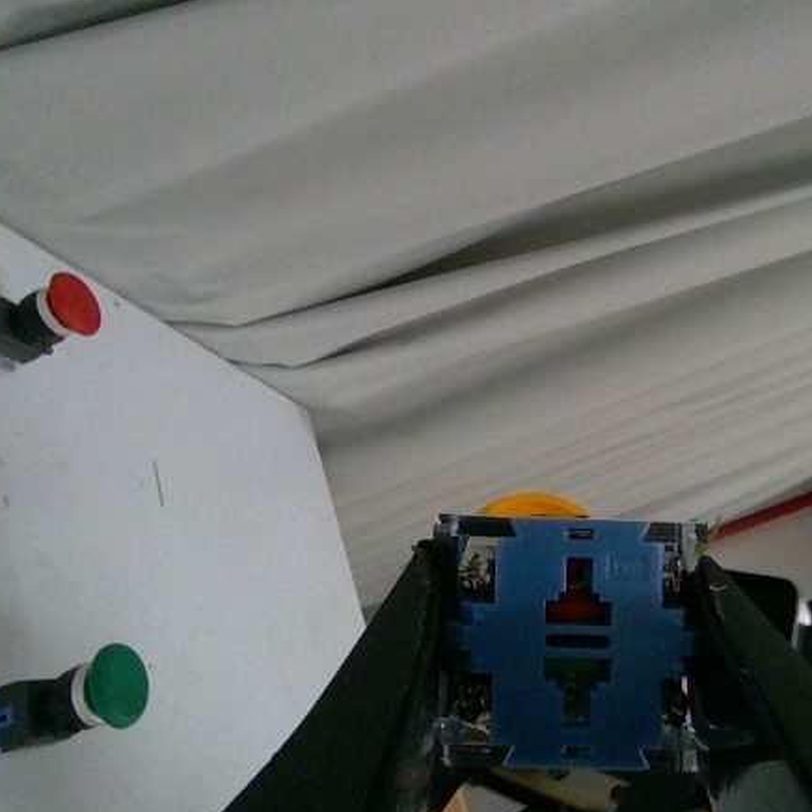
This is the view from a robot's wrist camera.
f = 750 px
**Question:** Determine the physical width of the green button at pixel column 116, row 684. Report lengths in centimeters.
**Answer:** About 3.0 cm.

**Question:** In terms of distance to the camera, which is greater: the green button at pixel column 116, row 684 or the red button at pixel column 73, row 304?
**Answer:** The red button.

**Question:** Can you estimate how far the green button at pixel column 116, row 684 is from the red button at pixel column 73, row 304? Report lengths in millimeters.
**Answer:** About 207 mm.

